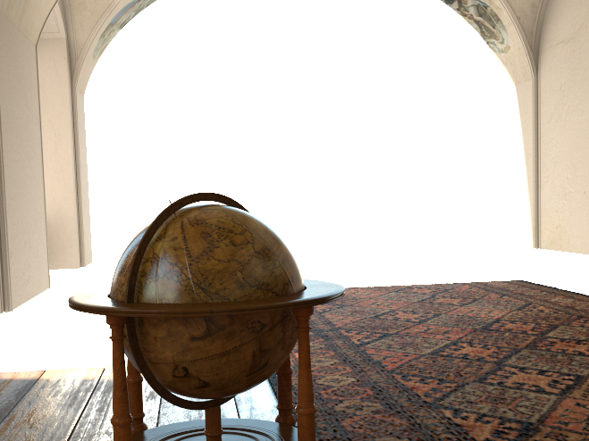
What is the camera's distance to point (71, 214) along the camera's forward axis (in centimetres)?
1806

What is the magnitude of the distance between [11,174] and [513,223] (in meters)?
14.1

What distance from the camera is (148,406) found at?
17.7ft

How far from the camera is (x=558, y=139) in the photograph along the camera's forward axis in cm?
1888

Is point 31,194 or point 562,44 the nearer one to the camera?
point 31,194

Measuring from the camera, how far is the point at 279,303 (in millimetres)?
3158

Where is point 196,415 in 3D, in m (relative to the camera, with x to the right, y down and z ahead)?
(-0.65, 1.28, 5.13)

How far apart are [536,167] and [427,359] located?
14346 mm

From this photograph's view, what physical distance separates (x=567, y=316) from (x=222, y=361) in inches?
251

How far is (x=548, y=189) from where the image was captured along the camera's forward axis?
764 inches

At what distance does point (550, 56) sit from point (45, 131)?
468 inches

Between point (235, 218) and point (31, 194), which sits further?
point (31, 194)

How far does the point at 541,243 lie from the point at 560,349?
1349 centimetres

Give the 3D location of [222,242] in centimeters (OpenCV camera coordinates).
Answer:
(-30, 9, 335)

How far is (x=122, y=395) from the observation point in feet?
10.6

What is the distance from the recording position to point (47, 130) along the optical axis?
1796 centimetres

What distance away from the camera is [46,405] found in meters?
5.48

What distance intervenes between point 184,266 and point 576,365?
4.10 m

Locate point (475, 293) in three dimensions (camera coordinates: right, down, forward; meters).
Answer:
(2.51, 1.02, 11.09)

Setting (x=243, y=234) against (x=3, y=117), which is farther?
(x=3, y=117)

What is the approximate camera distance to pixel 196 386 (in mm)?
3392

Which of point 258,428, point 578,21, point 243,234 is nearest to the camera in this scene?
point 243,234

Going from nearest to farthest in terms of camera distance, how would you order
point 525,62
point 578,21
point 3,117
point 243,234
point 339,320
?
1. point 243,234
2. point 339,320
3. point 3,117
4. point 578,21
5. point 525,62
